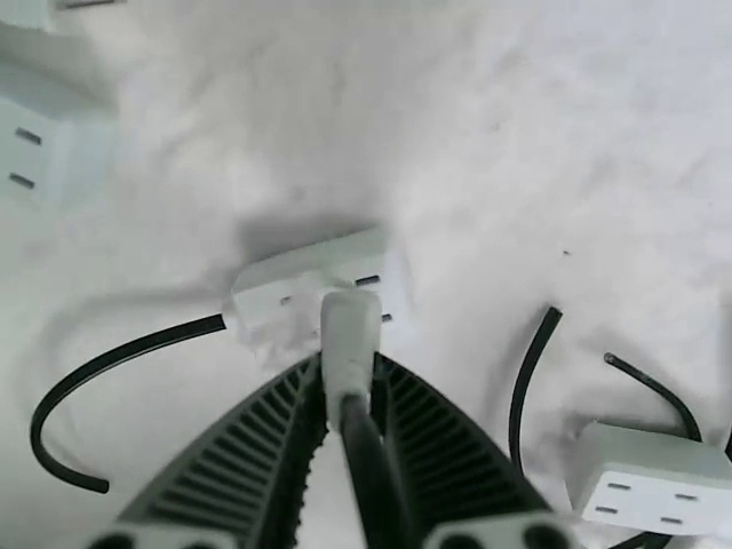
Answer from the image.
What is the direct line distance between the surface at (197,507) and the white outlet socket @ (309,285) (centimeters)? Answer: Estimated: 8.2 cm.
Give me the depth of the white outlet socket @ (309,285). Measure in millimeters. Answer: Estimated at 154 mm.
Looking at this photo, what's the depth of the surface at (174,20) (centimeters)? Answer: It's roughly 13.4 cm from the lens.
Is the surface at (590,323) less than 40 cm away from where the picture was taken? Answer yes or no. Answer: Yes
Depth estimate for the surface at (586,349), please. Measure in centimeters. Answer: Roughly 17.2 cm from the viewpoint.
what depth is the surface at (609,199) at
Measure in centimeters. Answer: Its depth is about 15.1 cm.
